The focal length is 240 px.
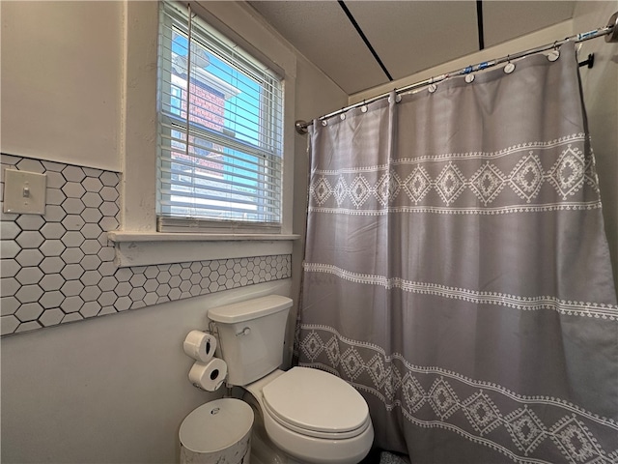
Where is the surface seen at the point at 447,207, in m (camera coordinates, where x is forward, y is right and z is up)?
(1.05, 0.61, 0.11)

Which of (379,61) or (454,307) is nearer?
(454,307)

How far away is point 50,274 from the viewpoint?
69 centimetres

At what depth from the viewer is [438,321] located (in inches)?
41.9

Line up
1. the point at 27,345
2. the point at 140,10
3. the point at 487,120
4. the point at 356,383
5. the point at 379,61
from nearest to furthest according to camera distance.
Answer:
the point at 27,345, the point at 140,10, the point at 487,120, the point at 356,383, the point at 379,61

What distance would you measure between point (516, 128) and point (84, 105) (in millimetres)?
1511

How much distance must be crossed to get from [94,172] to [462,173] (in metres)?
1.38

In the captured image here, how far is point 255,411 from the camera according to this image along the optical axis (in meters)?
1.09

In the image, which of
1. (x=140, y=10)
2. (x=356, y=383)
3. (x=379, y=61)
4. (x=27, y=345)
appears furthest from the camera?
(x=379, y=61)

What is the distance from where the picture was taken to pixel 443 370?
1047 millimetres

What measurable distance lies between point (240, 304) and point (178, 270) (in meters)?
0.33

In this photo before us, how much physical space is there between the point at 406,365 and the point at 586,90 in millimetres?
1454

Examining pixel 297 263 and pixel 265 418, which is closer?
pixel 265 418

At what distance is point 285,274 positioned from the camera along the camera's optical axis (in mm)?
1467

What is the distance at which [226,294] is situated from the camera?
1141 millimetres

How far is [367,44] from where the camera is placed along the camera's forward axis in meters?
1.38

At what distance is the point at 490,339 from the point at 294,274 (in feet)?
3.35

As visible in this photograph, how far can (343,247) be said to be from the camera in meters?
1.35

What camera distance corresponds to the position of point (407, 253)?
1153 mm

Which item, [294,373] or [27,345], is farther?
[294,373]

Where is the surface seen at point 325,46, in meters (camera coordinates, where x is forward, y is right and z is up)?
(1.41, 0.10, 1.10)

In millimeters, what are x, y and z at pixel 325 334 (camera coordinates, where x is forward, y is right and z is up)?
(1383, 98, -598)

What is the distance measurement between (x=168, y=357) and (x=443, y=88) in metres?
1.63
